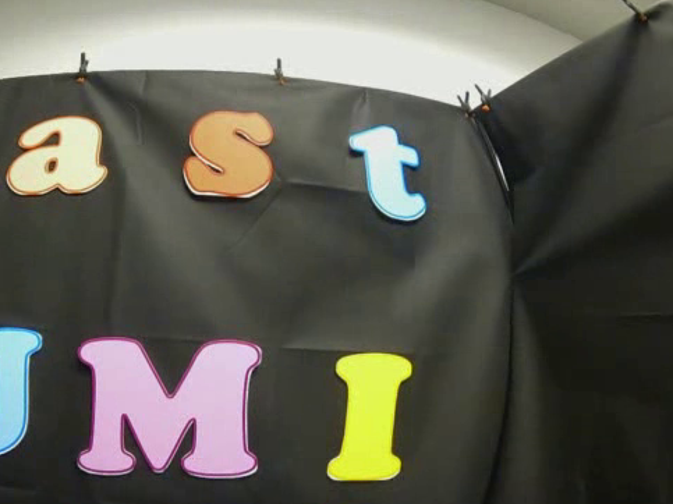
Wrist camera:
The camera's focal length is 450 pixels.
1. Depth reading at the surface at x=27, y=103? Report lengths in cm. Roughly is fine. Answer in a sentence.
Along the camera's viewing axis, the surface at x=27, y=103 is 83cm out.
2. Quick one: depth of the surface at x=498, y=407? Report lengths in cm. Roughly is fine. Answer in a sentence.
The camera sees the surface at x=498, y=407 at a depth of 92cm.
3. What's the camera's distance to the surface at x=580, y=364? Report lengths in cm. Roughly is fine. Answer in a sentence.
Relative to the camera, the surface at x=580, y=364 sits at a depth of 81cm.
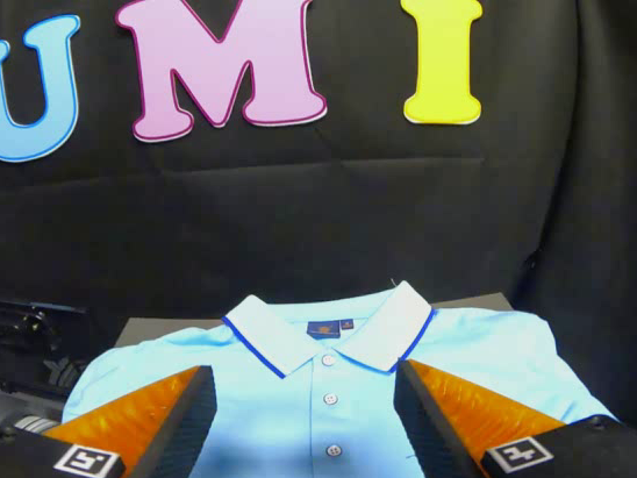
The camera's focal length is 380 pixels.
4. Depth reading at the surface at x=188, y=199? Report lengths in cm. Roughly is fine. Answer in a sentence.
Along the camera's viewing axis, the surface at x=188, y=199 is 67cm out.
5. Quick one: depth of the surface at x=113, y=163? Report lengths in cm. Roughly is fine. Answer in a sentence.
The camera sees the surface at x=113, y=163 at a depth of 61cm.
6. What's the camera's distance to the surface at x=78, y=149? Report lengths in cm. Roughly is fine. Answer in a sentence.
Relative to the camera, the surface at x=78, y=149 sits at a depth of 59cm.
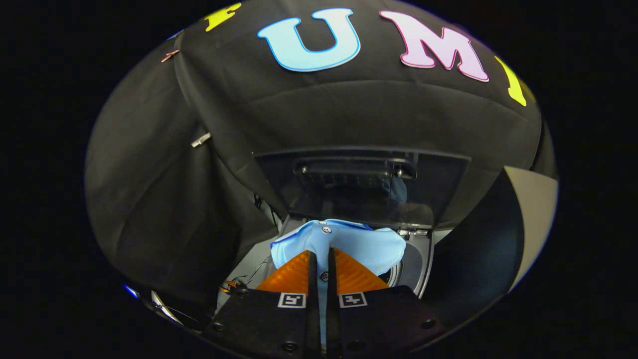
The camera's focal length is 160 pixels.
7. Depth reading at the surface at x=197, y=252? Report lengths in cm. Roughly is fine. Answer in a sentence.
Along the camera's viewing axis, the surface at x=197, y=252 is 62cm out.
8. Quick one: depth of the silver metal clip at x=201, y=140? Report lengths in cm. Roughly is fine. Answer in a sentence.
The camera sees the silver metal clip at x=201, y=140 at a depth of 60cm.
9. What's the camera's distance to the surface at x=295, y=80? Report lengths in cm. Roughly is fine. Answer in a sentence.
Relative to the camera, the surface at x=295, y=80 sits at a depth of 45cm.
